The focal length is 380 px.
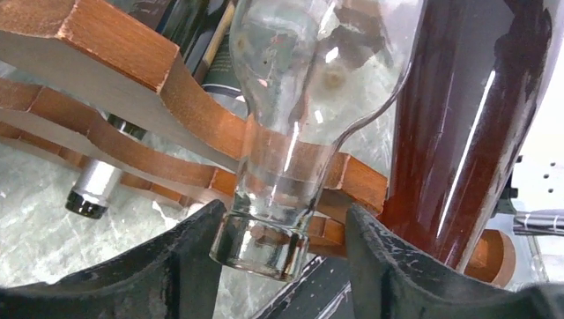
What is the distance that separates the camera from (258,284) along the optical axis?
417 mm

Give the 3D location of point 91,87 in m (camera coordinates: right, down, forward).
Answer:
(-0.055, -0.021, 0.113)

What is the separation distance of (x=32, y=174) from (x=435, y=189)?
0.30m

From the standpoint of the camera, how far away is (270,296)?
42.4 centimetres

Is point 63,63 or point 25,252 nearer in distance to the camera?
point 63,63

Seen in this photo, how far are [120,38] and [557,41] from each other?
0.18 meters

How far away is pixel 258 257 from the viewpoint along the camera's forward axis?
11.2cm

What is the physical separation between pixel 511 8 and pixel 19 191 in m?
0.34

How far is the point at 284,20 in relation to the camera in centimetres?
11.0

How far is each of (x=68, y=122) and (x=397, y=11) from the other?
6.24 inches

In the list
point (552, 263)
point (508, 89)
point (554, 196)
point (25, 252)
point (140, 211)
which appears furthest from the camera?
point (552, 263)

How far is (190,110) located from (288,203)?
4.3 centimetres

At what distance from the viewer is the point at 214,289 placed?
0.403ft

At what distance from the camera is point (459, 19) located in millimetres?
170

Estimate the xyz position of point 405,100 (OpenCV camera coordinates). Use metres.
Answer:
(0.060, -0.029, 0.180)

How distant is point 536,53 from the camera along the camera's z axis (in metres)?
0.16

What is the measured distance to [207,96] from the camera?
0.13 meters

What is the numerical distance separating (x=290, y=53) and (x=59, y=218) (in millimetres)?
283

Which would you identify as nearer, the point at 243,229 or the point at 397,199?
the point at 243,229

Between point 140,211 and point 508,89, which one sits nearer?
point 508,89

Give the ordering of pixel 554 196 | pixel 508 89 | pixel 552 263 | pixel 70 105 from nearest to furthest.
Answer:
pixel 508 89 → pixel 70 105 → pixel 554 196 → pixel 552 263

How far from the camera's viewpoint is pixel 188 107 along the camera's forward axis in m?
0.12

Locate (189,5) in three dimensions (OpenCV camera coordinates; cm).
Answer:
(-7.3, -12.3, 30.7)
